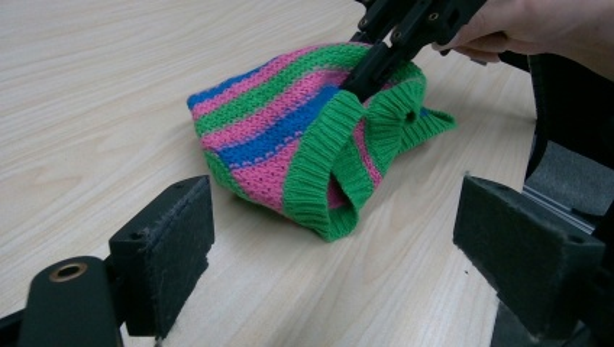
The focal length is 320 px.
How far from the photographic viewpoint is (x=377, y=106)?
0.19m

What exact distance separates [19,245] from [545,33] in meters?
0.34

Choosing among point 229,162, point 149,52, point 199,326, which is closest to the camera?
point 199,326

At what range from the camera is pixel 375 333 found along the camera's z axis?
156mm

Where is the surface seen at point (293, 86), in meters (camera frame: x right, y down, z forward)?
(-0.008, -0.053, 0.189)

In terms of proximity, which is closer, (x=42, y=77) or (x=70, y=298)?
(x=70, y=298)

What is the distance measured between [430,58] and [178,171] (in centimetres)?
32.9

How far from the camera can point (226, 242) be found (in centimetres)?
17.6

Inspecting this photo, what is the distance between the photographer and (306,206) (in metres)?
0.17

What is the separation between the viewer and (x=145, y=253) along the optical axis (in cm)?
6.6

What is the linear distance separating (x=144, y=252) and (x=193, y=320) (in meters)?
0.10

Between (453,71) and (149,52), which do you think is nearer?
(149,52)

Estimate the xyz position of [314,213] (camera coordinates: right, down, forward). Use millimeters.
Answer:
(4, 21, 171)

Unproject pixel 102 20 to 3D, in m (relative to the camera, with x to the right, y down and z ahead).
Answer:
(-0.206, -0.154, 0.313)

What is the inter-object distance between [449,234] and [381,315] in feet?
0.25

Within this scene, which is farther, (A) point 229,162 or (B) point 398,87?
(B) point 398,87

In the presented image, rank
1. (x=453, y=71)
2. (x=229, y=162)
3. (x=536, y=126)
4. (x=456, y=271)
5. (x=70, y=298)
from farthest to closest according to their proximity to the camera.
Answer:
(x=453, y=71), (x=536, y=126), (x=456, y=271), (x=229, y=162), (x=70, y=298)

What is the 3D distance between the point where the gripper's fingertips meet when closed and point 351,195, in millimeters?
75

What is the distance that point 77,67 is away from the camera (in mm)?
256

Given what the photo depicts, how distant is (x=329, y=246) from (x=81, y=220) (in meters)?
0.14

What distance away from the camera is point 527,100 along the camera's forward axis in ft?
1.17

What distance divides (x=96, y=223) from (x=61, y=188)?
3.4 centimetres

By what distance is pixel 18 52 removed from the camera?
0.26 m

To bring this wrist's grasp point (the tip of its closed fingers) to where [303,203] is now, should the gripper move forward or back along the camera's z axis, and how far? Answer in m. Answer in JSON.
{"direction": "forward", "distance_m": 0.054}

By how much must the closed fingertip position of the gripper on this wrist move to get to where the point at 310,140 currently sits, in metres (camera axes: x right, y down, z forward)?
(-0.008, -0.025, 0.057)

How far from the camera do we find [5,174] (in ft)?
0.59

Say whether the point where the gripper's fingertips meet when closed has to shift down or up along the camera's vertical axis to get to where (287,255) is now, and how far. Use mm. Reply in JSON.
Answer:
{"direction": "down", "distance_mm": 38}
